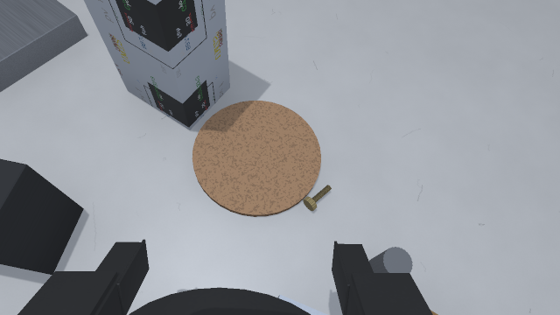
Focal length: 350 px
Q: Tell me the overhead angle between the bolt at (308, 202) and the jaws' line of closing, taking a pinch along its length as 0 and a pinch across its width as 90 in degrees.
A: 42°
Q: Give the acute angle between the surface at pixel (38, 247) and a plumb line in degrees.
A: 0°
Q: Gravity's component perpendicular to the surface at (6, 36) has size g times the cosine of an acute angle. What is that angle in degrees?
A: 0°
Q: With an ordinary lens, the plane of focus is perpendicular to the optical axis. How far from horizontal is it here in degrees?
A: 27°
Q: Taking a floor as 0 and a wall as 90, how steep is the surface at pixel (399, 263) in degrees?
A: 0°
